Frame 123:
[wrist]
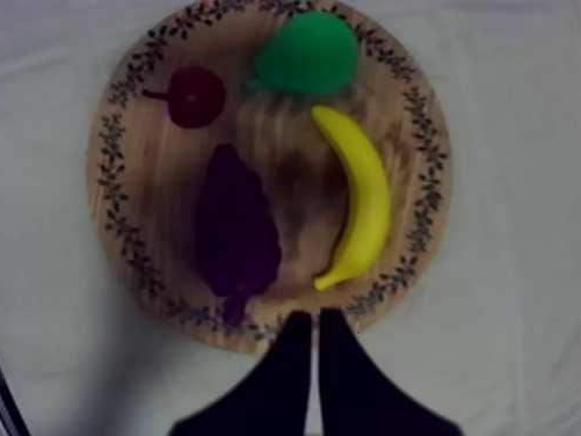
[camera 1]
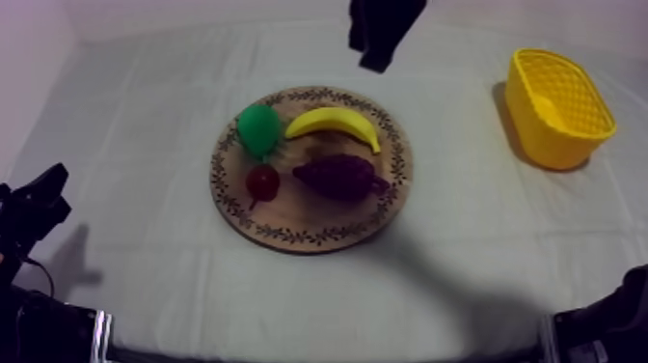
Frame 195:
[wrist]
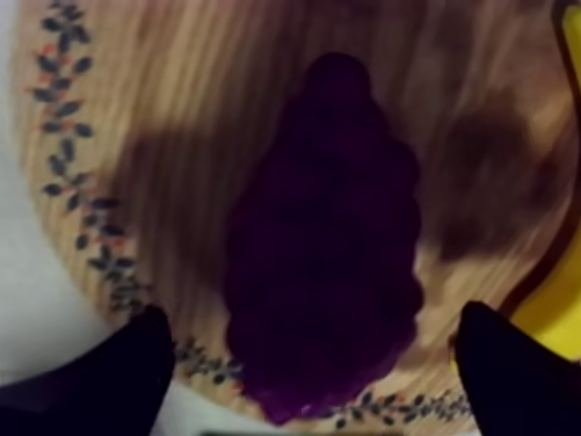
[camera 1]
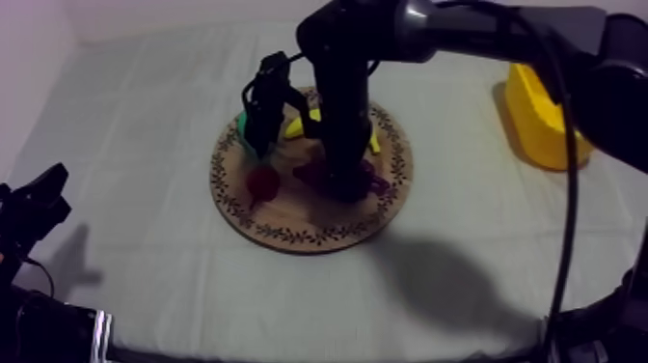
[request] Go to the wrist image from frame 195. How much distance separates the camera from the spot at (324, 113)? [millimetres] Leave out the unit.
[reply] 106
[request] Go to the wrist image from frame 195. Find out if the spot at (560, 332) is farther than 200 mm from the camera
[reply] no
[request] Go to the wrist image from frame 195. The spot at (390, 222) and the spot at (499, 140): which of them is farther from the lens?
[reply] spot at (499, 140)
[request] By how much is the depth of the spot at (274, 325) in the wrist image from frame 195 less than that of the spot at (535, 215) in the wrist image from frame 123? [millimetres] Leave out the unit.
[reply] 274
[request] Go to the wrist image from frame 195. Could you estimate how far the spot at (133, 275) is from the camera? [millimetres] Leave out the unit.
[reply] 163
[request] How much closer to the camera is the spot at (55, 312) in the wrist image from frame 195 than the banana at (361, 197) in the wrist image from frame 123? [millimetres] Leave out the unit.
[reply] 151
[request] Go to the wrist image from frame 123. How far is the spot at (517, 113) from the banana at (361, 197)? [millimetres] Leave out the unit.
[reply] 191
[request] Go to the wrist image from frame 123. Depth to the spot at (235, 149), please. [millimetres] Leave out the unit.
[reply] 349
